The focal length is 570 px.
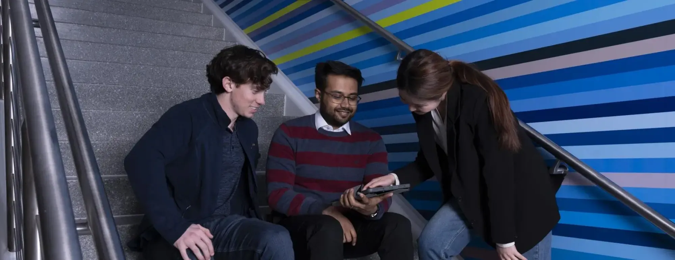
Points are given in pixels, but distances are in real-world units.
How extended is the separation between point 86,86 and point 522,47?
1.98 meters

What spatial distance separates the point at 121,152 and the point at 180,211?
2.38 ft

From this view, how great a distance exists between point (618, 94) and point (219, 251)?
1.31 m

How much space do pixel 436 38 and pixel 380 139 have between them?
1.56 ft

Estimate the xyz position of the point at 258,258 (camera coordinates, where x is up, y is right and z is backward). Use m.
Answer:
(-0.39, -0.24, -1.70)

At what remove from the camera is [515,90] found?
207cm

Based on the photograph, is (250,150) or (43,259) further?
(250,150)

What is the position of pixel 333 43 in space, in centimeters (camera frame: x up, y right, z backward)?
(44, -2, -290)

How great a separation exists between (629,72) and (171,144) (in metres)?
1.40

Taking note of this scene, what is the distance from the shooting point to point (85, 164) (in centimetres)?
83

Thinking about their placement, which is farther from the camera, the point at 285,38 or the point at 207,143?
the point at 285,38

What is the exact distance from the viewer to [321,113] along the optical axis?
2324mm

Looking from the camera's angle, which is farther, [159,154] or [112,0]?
[112,0]

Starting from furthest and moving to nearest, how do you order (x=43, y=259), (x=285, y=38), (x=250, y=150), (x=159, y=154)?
(x=285, y=38) > (x=250, y=150) > (x=159, y=154) > (x=43, y=259)

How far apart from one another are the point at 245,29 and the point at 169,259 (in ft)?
7.75

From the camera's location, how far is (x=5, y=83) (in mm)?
1354

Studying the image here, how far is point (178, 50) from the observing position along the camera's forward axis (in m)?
3.42

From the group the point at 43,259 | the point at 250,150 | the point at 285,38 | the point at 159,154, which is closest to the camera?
the point at 43,259

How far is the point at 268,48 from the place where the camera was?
3549 mm

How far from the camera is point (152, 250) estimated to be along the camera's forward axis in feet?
5.75

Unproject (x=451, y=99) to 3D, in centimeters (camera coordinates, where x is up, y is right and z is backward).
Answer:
(10, 37, -185)

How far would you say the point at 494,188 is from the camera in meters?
1.77

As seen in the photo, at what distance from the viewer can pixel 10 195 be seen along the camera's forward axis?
128 centimetres
